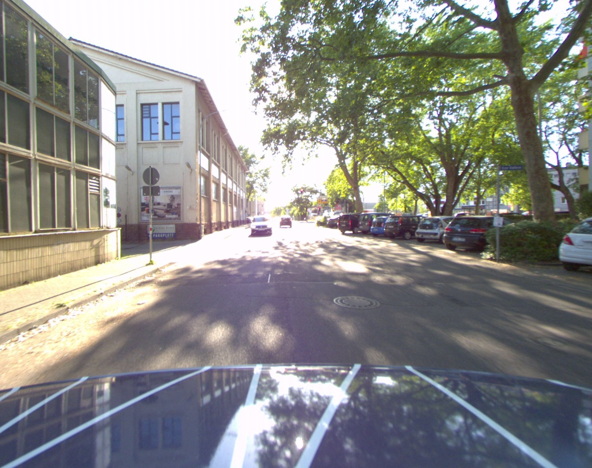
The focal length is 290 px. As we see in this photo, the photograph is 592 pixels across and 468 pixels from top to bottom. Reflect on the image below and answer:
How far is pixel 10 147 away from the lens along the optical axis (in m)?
5.50

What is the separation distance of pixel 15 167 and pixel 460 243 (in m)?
14.8

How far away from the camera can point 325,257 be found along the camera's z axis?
42.6 feet

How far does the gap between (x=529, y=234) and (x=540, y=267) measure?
1244 millimetres

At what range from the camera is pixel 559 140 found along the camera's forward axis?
3507 centimetres

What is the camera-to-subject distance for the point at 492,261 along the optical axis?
10571mm

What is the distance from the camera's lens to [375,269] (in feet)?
33.5

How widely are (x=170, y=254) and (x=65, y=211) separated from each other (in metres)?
6.40

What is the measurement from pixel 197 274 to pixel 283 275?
8.73 feet

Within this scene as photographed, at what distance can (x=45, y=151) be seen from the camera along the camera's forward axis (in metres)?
6.48

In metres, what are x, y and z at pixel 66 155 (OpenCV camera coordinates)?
(-6.32, -2.15, 7.13)

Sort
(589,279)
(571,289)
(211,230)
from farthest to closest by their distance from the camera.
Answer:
1. (211,230)
2. (589,279)
3. (571,289)

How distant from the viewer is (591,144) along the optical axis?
23291mm

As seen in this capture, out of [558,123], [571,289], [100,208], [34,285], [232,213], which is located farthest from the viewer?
[558,123]

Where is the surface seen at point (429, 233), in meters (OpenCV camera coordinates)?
(6.97, -0.08, 16.62)

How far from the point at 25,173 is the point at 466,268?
1325 centimetres

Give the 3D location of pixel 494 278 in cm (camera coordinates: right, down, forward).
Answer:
(568, 128, 939)

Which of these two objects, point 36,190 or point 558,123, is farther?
point 558,123

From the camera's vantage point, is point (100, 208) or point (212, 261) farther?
point (212, 261)

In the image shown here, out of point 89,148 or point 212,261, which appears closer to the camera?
point 89,148

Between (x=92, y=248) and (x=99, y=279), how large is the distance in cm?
154

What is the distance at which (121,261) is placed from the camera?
10.4 m

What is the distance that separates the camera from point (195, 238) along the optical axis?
64.2ft
